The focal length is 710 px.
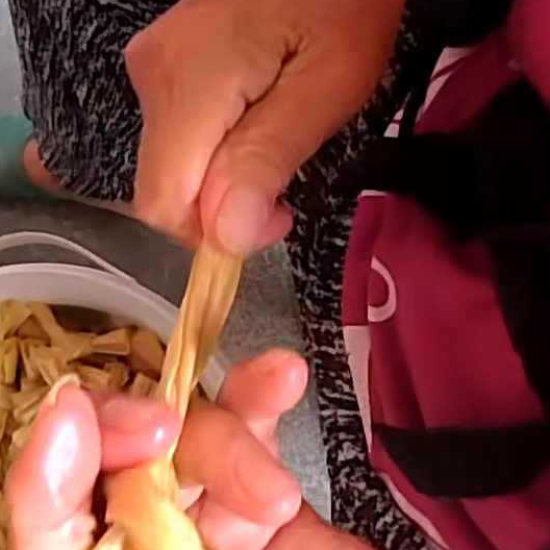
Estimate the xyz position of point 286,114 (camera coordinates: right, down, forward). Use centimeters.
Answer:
(0.3, -4.2, 18.1)

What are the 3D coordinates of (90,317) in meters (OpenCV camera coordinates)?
(-0.128, 0.029, 0.486)

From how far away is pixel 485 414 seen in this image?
0.240 m

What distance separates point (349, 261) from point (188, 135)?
14.2 centimetres

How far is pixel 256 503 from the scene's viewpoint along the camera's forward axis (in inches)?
6.14

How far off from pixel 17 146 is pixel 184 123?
0.494 meters

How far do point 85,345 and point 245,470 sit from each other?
0.311 meters

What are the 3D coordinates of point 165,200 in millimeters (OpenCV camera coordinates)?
(-28, -19, 178)

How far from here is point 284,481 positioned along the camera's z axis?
159 mm

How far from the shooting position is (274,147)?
0.182 meters

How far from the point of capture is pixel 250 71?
179 millimetres

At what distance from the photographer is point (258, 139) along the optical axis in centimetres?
18.0

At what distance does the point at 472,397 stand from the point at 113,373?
0.267 metres

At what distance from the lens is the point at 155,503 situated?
0.145 meters

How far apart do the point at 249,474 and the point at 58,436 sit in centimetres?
4.1

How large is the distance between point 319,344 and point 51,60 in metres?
0.263

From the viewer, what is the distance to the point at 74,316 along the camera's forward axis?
487 mm

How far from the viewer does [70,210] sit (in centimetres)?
65.5

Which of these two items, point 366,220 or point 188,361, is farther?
point 366,220
